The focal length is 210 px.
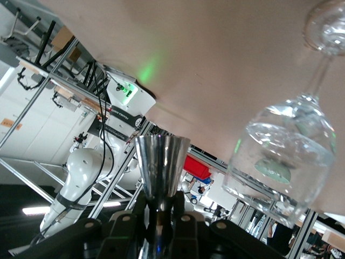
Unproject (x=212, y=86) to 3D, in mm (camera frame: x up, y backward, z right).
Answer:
(104, -473, 87)

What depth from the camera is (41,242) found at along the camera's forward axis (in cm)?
9.7

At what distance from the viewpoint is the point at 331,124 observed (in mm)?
362

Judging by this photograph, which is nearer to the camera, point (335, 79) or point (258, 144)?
point (258, 144)

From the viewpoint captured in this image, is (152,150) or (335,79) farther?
(335,79)

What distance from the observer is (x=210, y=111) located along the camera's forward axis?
63.5 centimetres

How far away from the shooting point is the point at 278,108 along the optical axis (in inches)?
7.47

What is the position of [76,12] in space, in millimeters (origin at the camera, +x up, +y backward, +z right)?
(285, -495, -233)

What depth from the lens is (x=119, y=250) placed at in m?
0.085

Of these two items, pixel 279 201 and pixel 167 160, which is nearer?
pixel 167 160

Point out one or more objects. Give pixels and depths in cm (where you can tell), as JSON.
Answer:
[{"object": "cup", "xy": [161, 165], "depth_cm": 13.8}, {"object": "glass", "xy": [285, 146]}]

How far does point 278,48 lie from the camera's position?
272 mm

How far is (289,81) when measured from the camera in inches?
12.55

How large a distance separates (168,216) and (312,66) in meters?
0.266

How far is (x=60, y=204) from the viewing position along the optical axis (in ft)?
2.350

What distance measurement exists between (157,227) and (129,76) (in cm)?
69.3

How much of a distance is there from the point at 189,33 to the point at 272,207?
28.5cm

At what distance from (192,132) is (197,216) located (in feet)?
3.144
